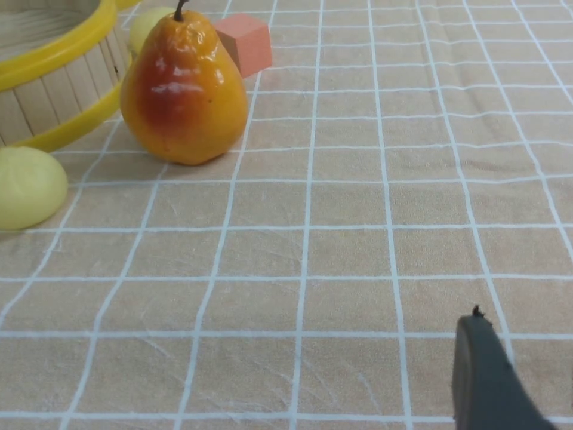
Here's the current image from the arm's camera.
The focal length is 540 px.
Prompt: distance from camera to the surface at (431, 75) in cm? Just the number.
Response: 43.7

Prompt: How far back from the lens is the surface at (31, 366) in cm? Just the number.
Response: 24.7

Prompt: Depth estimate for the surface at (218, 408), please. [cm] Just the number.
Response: 22.7

